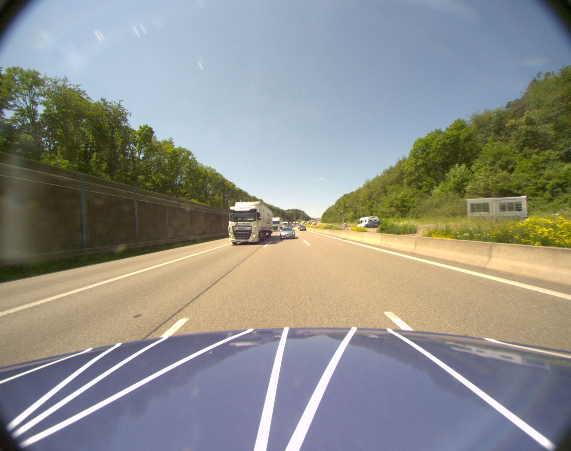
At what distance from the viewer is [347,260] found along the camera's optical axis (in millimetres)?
9124

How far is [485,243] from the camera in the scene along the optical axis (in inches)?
280

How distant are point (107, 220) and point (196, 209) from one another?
13012 millimetres

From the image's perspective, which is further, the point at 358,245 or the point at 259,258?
the point at 358,245

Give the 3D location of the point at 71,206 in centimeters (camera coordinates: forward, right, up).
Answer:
(1081, -1162, 114)

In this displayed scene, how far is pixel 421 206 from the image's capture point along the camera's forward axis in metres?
50.6

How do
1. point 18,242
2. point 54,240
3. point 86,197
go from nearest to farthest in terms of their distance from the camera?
point 18,242
point 54,240
point 86,197

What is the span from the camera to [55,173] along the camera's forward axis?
1023 centimetres

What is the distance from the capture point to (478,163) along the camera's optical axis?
3900 cm

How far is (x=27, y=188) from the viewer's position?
9047mm

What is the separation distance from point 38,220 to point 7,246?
5.00 feet

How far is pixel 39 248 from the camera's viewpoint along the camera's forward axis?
9336 mm

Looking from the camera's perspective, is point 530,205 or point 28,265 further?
point 530,205

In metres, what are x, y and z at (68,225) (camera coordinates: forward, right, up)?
(10.63, -11.56, 0.12)

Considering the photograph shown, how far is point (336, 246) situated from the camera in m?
14.3

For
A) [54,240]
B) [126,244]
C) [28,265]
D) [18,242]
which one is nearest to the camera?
[28,265]

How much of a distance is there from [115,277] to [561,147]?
174 feet

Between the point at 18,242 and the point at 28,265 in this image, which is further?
the point at 18,242

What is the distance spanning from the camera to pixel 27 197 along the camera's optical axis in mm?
9024

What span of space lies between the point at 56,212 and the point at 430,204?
197 feet

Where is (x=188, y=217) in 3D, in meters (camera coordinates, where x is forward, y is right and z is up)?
(23.64, -11.51, 1.27)

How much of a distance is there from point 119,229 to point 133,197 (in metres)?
2.91

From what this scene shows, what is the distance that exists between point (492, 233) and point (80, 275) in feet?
49.4
